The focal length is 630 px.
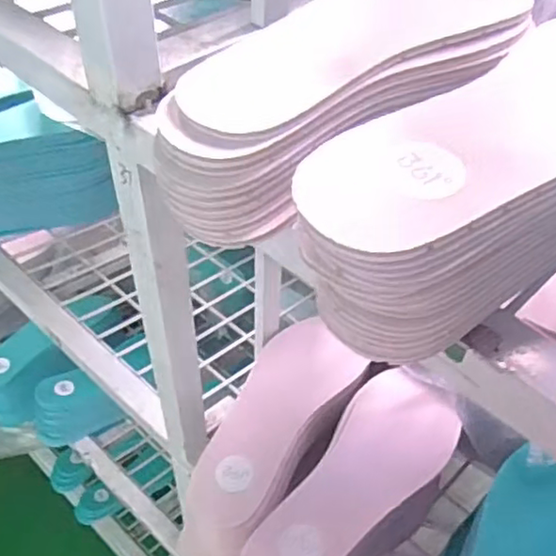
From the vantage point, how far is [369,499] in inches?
16.57

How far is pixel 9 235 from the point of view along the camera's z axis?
0.720m

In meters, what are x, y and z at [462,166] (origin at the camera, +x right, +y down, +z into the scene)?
(0.057, -0.034, 0.195)

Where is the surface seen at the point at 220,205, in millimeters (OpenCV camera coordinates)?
(-21, -27, 238)

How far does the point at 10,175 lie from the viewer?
2.276 ft

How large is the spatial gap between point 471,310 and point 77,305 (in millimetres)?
540

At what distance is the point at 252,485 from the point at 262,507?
0.056 feet

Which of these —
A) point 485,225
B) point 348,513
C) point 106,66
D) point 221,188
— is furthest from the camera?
point 348,513

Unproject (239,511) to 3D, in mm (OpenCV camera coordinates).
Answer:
(-26, 157, 419)

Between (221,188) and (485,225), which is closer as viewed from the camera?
(485,225)

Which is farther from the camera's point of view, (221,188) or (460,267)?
(221,188)

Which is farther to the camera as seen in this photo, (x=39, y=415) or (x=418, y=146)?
(x=39, y=415)

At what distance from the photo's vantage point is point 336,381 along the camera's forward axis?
19.05 inches

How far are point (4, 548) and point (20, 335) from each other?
0.903m

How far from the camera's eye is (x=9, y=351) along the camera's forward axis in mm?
911

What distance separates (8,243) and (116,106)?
1.542 ft

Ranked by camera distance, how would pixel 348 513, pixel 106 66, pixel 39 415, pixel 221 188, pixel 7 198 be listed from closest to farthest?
pixel 221 188 < pixel 106 66 < pixel 348 513 < pixel 7 198 < pixel 39 415

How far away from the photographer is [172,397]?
1.575 feet

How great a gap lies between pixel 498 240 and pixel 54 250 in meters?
0.636

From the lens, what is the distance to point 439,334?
0.198 m

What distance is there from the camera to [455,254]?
18.2cm

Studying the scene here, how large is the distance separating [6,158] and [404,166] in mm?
592

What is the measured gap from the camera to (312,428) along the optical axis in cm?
46.2
